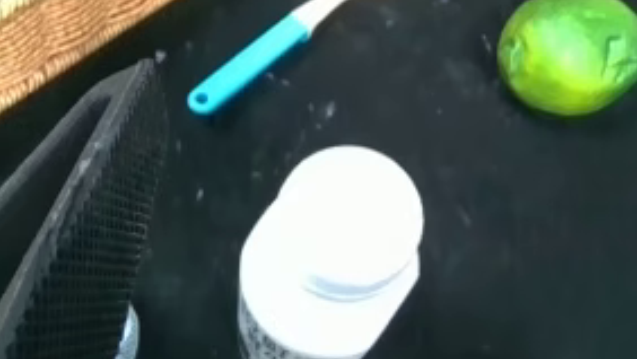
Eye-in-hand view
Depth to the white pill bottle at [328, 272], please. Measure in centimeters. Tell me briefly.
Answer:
I'd estimate 19.6 cm.
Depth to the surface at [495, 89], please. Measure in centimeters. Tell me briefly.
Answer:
I'd estimate 39.1 cm.
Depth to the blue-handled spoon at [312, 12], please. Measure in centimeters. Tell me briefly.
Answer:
I'd estimate 38.9 cm.
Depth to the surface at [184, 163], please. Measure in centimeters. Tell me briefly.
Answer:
I'd estimate 35.5 cm.
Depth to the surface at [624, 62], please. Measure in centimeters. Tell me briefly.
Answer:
I'd estimate 34.8 cm.
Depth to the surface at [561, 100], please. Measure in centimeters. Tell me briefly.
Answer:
I'd estimate 35.8 cm.
